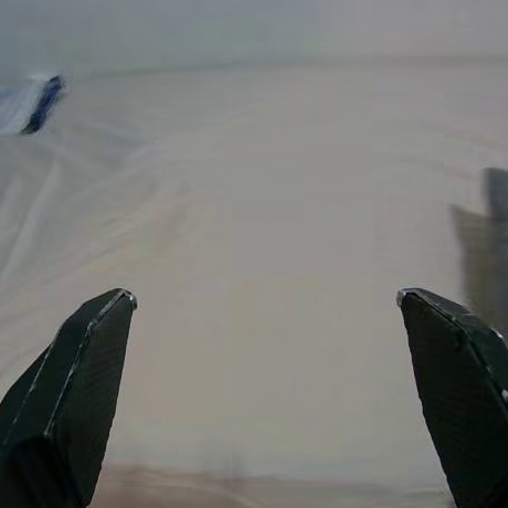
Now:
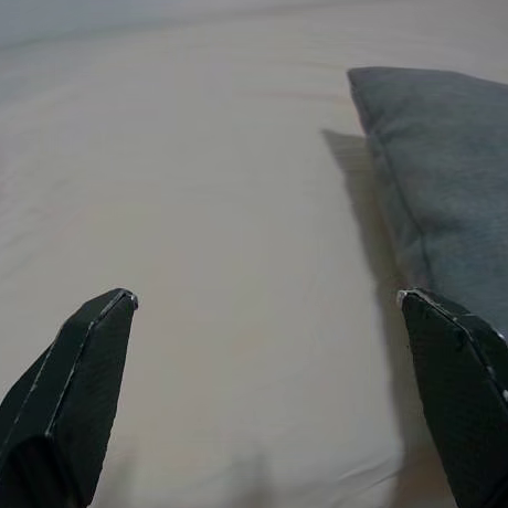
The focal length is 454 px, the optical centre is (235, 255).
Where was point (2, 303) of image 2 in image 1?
[170, 297]
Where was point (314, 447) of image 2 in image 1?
[386, 459]
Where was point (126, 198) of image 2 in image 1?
[266, 228]
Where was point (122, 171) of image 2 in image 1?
[264, 203]
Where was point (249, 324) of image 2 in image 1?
[351, 355]
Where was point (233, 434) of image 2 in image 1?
[328, 434]
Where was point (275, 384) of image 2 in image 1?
[365, 406]
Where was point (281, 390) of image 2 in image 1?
[368, 411]
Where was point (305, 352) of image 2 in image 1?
[391, 387]
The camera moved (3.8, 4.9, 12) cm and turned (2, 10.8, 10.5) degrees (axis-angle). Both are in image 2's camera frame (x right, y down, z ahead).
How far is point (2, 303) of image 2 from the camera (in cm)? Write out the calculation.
Same point in image 1: (170, 297)
Lens distortion: small
Without the rotation = (170, 297) rotated by (-2, -10.8, -10.5) degrees = (90, 335)
Parallax in x = 90 - 2 = 88 px
Pixels from centre = 90 - 235 = -145 px
Depth = (focal length * move right - pixels from centre * move ahead) / parallax = (454 * 3.8 - (-145) * 12) / 88 = (1725.2 - (-1740)) / 88 = 3465.2 / 88 = 39.4 cm
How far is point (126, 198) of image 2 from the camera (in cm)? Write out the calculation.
Same point in image 1: (266, 228)
Lens distortion: small
Without the rotation = (266, 228) rotated by (-2, -10.8, -10.5) degrees = (177, 246)
Parallax in x = 177 - 126 = 51 px
Pixels from centre = 177 - 235 = -58 px
Depth = (focal length * move right - pixels from centre * move ahead) / parallax = (454 * 3.8 - (-58) * 12) / 51 = (1725.2 - (-696)) / 51 = 2421.2 / 51 = 47.5 cm
